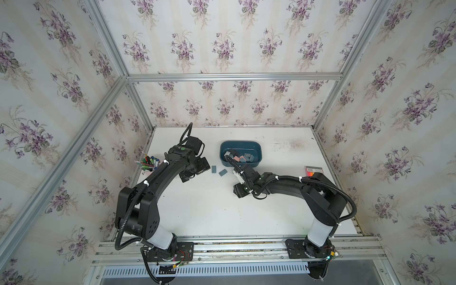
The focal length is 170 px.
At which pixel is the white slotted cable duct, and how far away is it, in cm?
(112, 272), 69.4 cm
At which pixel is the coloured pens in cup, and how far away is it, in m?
(147, 162), 0.898 m
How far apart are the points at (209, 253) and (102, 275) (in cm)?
42.6
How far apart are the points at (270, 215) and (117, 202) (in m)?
0.659
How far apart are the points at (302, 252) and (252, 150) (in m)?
0.562
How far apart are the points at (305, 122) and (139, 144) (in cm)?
114.4
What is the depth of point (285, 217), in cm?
84.4
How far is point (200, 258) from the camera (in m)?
0.729
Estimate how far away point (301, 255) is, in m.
0.727
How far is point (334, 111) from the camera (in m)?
1.077
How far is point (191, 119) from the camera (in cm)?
120.1
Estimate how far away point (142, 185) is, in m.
0.465
